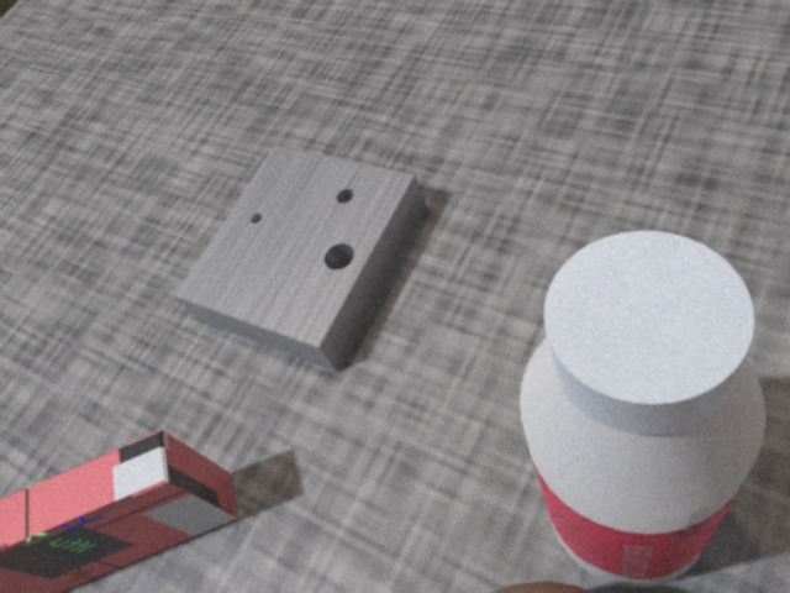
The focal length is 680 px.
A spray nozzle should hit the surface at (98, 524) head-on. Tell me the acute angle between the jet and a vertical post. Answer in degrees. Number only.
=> 90
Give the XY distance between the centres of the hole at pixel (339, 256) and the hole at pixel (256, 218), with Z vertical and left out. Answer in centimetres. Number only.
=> 4.4
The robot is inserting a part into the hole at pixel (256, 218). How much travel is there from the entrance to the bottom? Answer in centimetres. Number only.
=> 0.4
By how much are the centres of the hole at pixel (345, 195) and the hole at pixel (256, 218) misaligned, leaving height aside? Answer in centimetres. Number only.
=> 3.8
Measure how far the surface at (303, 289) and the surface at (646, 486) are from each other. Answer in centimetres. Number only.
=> 15.7
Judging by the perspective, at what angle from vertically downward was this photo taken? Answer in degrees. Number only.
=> 35
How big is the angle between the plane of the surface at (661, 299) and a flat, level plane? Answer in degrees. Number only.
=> 0
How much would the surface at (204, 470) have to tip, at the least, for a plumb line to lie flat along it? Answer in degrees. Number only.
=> 0
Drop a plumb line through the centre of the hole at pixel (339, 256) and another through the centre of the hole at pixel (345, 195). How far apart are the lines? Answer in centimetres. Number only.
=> 2.9
